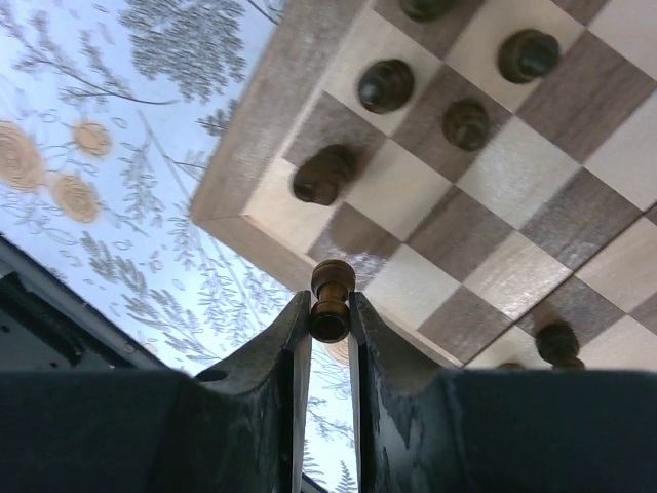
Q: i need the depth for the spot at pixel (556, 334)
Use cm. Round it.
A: 16
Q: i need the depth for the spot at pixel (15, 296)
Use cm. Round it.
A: 27
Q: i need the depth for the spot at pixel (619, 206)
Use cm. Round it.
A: 14
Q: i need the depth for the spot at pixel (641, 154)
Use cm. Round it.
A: 13
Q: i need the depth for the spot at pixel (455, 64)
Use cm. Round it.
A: 13
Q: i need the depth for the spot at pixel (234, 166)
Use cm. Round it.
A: 17
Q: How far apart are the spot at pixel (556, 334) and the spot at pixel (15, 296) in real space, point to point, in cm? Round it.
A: 32
